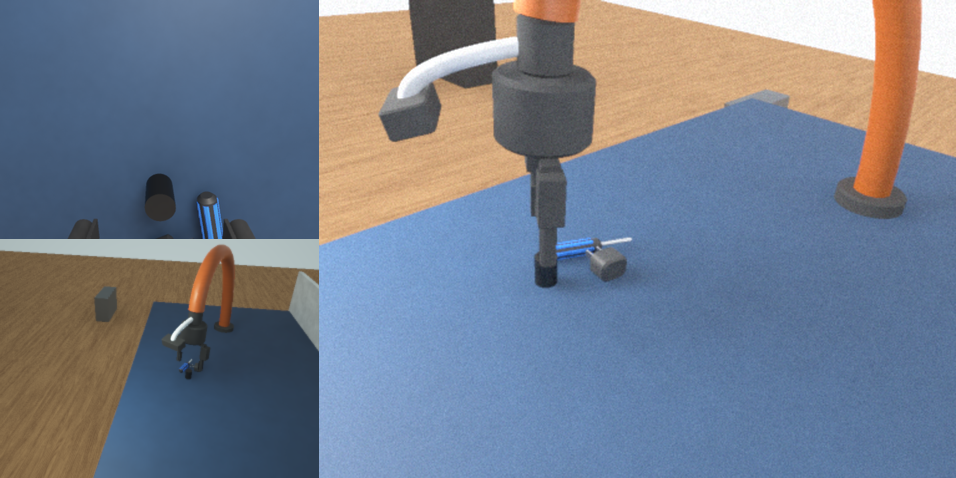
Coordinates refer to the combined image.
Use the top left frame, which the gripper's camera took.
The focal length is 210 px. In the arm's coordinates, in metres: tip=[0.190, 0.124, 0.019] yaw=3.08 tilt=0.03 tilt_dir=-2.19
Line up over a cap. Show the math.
Cap: pixel (160, 198)
Spot straight below the gripper: (158, 203)
Offset right in the picture ~ 0.001 m
Offset up in the picture ~ 0.004 m
Picture right, in the arm's axes = (cos(yaw), sin(yaw)) = (cos(3.08), sin(3.08)) = (-0.998, 0.062)
Picture up, in the arm's axes = (-sin(yaw), cos(yaw)) = (-0.062, -0.998)
Move = offset right * picture right + offset up * picture up = 0.001 * (-0.998, 0.062) + 0.004 * (-0.062, -0.998) = (-0.001, -0.004) m
Goal = tip + move = (0.190, 0.124) + (-0.001, -0.004) = (0.189, 0.120) m
Length of the move = sqrt((-0.001)**2 + (-0.004)**2) = 0.004 m
Lined up before the move (within 0.02 m)? 0.004 < 0.02, so yes
